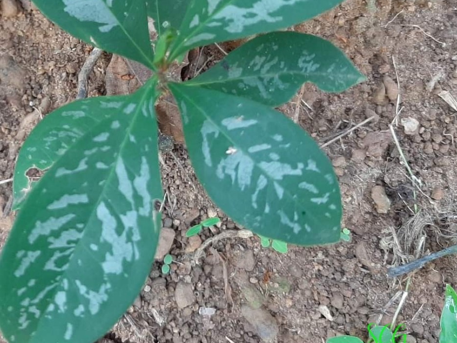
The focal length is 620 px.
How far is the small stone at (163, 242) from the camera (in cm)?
37.8
